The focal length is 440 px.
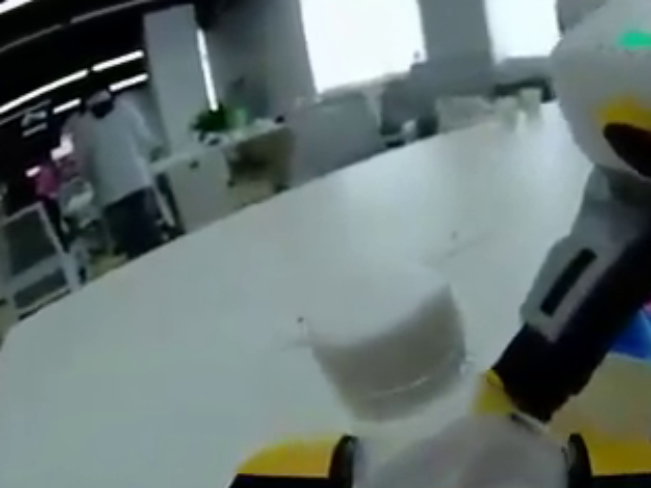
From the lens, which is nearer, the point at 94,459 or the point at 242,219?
the point at 94,459

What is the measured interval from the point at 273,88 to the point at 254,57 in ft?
1.830

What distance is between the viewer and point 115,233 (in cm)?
249.0

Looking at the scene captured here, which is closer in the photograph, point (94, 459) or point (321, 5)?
point (94, 459)

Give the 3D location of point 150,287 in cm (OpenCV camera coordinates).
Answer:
(-29.4, 6.8, 69.1)

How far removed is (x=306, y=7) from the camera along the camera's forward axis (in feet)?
13.342

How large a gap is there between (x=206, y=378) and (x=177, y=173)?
2.628 metres

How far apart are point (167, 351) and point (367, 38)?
3.649 metres

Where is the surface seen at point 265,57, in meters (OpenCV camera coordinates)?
(-0.825, -2.203, 4.969)

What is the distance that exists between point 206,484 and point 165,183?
2796 millimetres

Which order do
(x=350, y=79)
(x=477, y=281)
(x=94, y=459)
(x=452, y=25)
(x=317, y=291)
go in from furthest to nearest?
(x=350, y=79), (x=452, y=25), (x=317, y=291), (x=477, y=281), (x=94, y=459)

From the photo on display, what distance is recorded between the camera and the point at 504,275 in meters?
0.424

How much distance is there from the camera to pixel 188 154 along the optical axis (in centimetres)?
302.3

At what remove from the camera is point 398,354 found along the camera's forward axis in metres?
0.085

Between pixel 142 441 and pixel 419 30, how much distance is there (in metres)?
3.348

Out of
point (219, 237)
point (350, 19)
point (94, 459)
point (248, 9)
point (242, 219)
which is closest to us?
point (94, 459)

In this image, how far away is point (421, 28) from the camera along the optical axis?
2947 millimetres

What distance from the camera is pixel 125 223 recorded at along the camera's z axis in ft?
7.961

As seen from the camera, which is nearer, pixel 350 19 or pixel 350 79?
pixel 350 19

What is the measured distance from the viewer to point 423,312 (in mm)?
87

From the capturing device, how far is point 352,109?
2179 mm

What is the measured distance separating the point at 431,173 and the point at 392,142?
1.558 meters

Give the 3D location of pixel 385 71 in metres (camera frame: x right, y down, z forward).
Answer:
(0.452, -1.453, 3.515)
